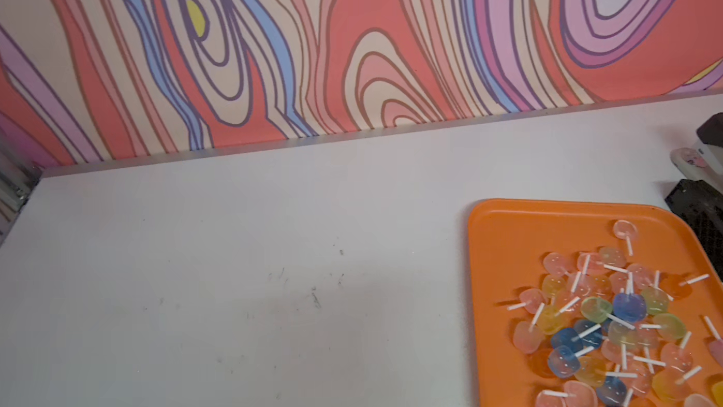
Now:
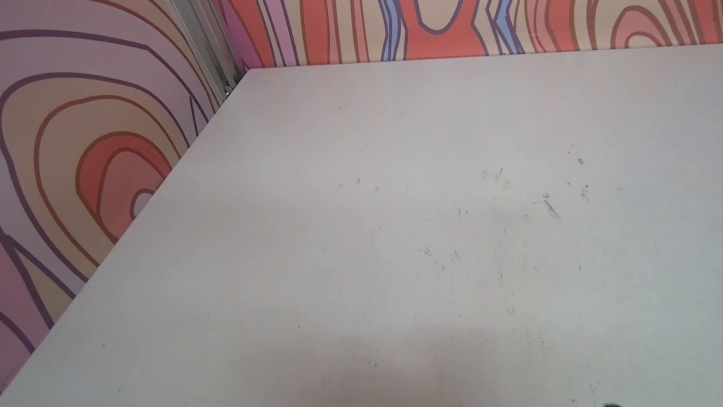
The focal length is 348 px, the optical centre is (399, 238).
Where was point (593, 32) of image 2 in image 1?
[367, 117]
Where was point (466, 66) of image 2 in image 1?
[263, 159]
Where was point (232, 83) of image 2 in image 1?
[24, 188]
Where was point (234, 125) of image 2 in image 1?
[30, 252]
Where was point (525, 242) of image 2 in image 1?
[294, 334]
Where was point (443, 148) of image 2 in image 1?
[238, 253]
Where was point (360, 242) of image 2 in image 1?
[164, 362]
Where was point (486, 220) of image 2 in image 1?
[268, 320]
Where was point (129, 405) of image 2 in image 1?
out of view
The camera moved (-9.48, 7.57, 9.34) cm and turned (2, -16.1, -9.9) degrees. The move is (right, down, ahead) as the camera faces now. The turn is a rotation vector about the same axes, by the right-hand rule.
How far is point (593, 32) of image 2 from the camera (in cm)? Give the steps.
Same point in image 1: (367, 117)
Lens distortion: small, but non-square pixels can throw off triangulation
Depth by eye ~ 37.2 cm
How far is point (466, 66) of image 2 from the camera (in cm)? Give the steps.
Same point in image 1: (263, 159)
Lens distortion: small, but non-square pixels can throw off triangulation
Depth by eye ~ 35.7 cm
